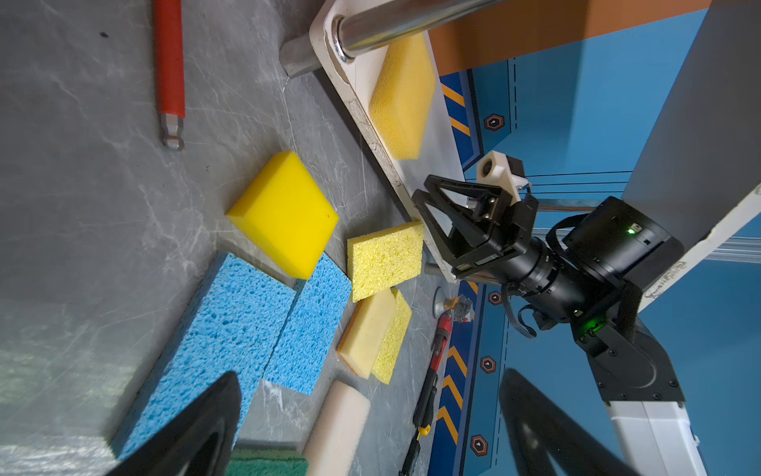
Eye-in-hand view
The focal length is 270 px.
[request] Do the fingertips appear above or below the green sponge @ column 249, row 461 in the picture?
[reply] The fingertips appear above the green sponge @ column 249, row 461 in the picture.
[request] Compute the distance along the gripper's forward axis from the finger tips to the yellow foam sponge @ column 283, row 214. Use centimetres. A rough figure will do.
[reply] Roughly 14 centimetres.
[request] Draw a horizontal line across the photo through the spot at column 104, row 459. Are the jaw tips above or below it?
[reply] The jaw tips appear above the spot at column 104, row 459 in the photo.
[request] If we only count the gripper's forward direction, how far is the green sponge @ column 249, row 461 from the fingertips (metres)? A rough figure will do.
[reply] I'd say 0.05 metres.
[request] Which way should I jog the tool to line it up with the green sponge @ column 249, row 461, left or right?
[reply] Left, I think.
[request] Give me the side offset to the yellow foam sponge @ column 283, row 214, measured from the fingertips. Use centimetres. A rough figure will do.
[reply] It's 7 centimetres left.
